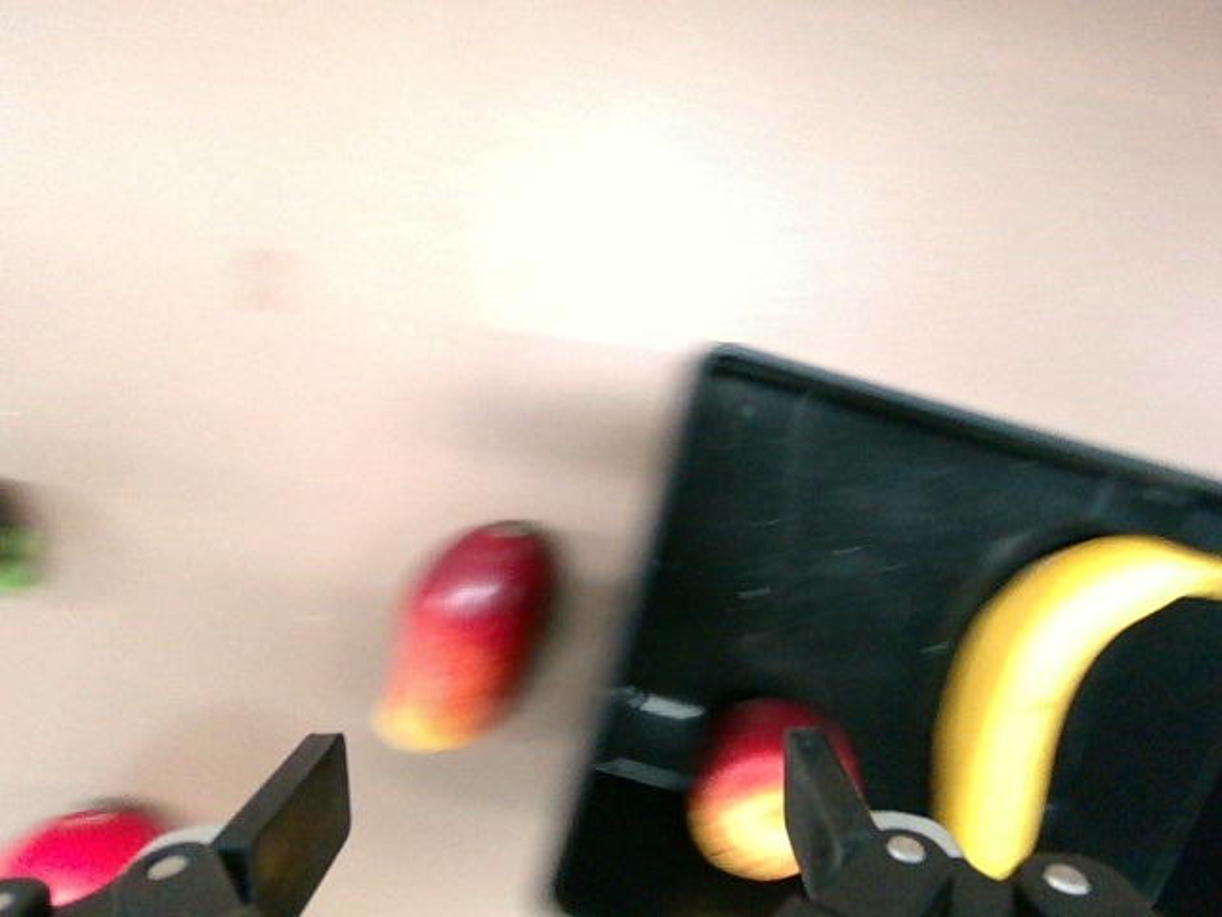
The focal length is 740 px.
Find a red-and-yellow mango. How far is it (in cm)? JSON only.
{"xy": [470, 633], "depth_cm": 32.5}
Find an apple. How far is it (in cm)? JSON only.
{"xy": [758, 786], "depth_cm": 32.2}
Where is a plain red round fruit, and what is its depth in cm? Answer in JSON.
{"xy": [77, 851], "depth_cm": 37.8}
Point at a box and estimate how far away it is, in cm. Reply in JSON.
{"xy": [820, 516], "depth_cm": 35.8}
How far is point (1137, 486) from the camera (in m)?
0.34
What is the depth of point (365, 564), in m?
0.38
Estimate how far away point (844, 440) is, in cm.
35.0
